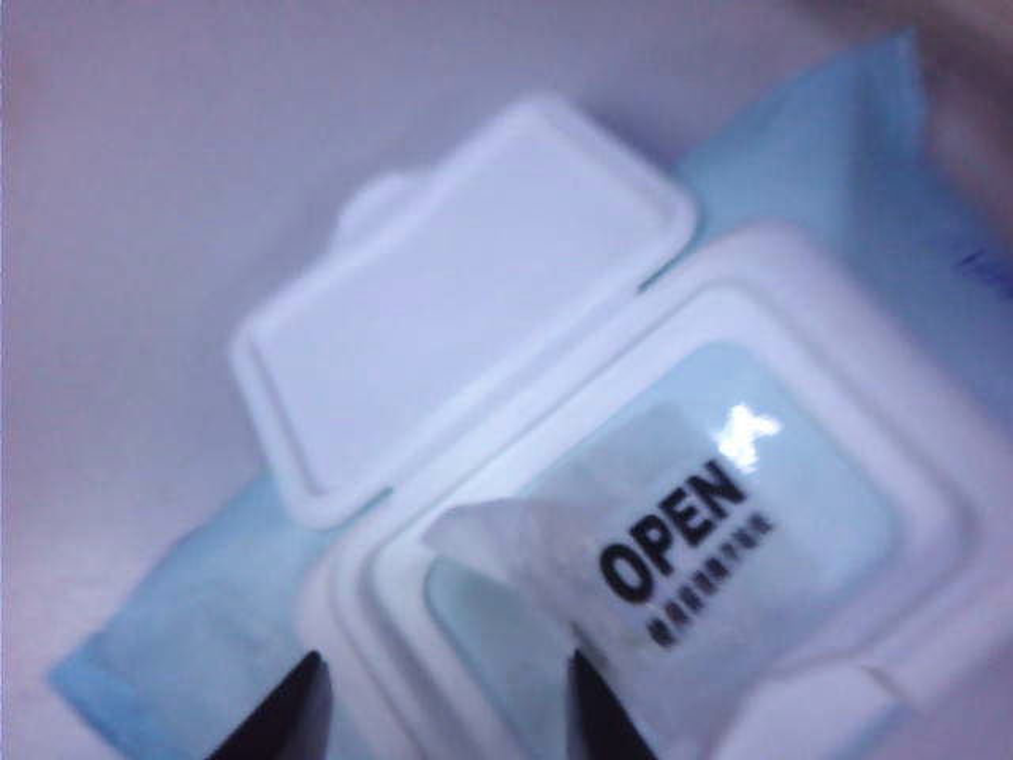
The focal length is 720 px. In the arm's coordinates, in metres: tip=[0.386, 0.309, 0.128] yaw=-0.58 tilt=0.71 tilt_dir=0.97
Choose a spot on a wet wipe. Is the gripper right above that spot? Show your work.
Wet wipe: at (523, 547)
Going straight down, the gripper lands at: (465, 613)
Offset right in the picture ≈ 0.010 m
Offset up in the picture ≈ 0.012 m
Picture right, in the arm's axes = (cos(yaw), sin(yaw)) = (cos(-0.58), sin(-0.58)) = (0.836, -0.548)
Picture up, in the arm's axes = (-sin(yaw), cos(yaw)) = (0.548, 0.836)
Move = offset right × picture right + offset up × picture up = 0.010 × (0.836, -0.548) + 0.012 × (0.548, 0.836) = (0.015, 0.005) m
New position = tip + move = (0.386, 0.309) + (0.015, 0.005) = (0.401, 0.314) m
Length of the move = √(0.015² + 0.005²) = 0.016 m
Lined up (within 0.02 m)? 0.016 < 0.02, so yes
